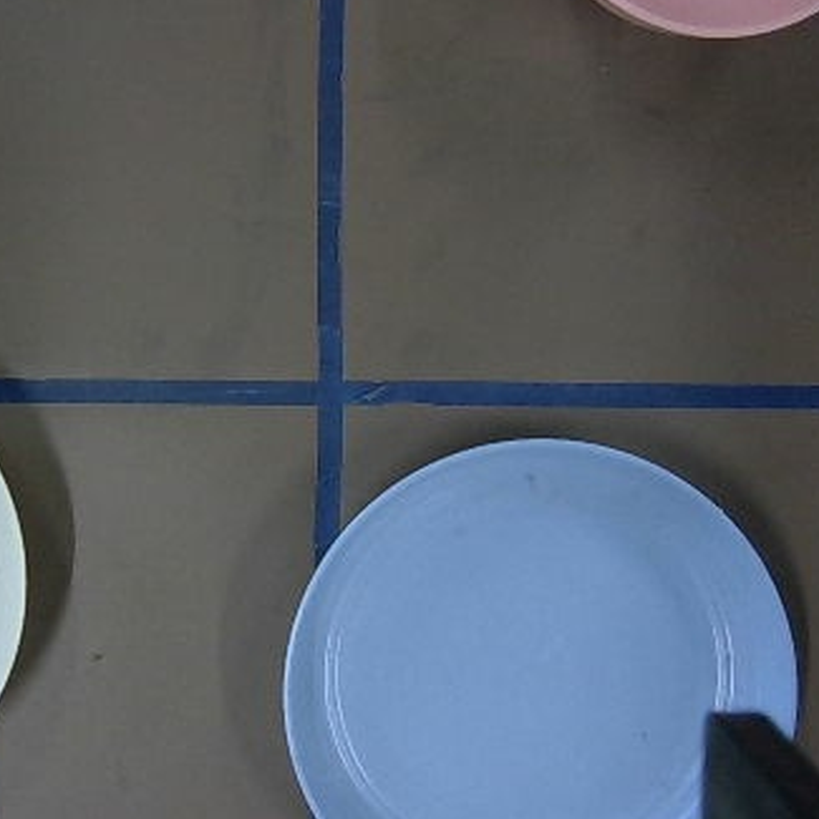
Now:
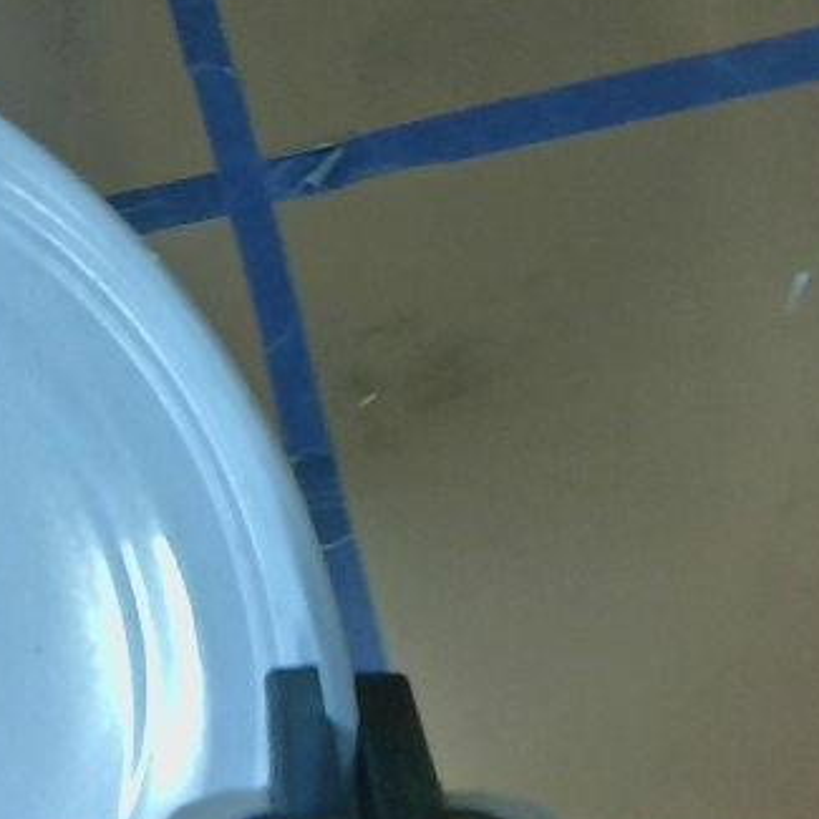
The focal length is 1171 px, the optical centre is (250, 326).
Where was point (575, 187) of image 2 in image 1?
[495, 431]
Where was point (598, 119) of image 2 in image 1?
[511, 401]
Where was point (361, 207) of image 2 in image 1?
[388, 417]
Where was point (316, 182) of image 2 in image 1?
[369, 399]
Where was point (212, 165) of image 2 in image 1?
[317, 377]
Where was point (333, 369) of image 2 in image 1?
[354, 498]
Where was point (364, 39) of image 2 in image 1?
[409, 335]
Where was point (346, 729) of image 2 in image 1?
on the gripper
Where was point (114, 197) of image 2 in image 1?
[260, 381]
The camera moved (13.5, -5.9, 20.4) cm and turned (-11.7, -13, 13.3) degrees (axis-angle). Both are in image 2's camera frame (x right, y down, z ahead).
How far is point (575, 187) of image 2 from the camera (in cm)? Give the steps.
Match in image 1: (495, 431)
Lens distortion: small
Corrected for the turn = (495, 431) rotated by (11.7, 13, -13.3) degrees = (784, 93)
Parallax in x = 784 - 575 = 209 px
Pixels from centre = 784 - 250 = 534 px
Depth = (focal length * move right - pixels from centre * move ahead) / parallax = (1171 * 13.5 - 534 * 20.4) / 209 = (15808.5 - 10893.6) / 209 = 4914.9 / 209 = 23.5 cm
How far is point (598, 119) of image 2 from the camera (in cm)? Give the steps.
Match in image 1: (511, 401)
Lens distortion: small
Corrected for the turn = (511, 401) rotated by (11.7, 13, -13.3) degrees = (797, 56)
Parallax in x = 797 - 598 = 199 px
Pixels from centre = 797 - 250 = 547 px
Depth = (focal length * move right - pixels from centre * move ahead) / parallax = (1171 * 13.5 - 547 * 20.4) / 199 = (15808.5 - 11158.8) / 199 = 4649.7 / 199 = 23.4 cm
